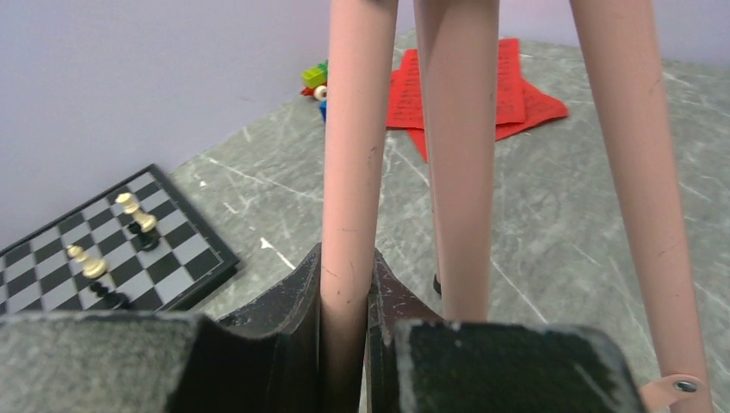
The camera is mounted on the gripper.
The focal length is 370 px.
* **the spot at pixel <106, 225> camera depth (centimeters):** 51.0
* **the spot at pixel <90, 305> camera depth (centimeters):** 40.8
* **the spot at pixel <617, 211> camera depth (centimeters):** 37.4
* **the spot at pixel <603, 165> camera depth (centimeters):** 42.3
* **the spot at pixel <680, 292> camera depth (centimeters):** 12.6
* **the spot at pixel <553, 319> camera depth (centimeters):** 31.1
* **true distance the spot at pixel <553, 319> to the spot at pixel <603, 165> (centimeters):** 21.5
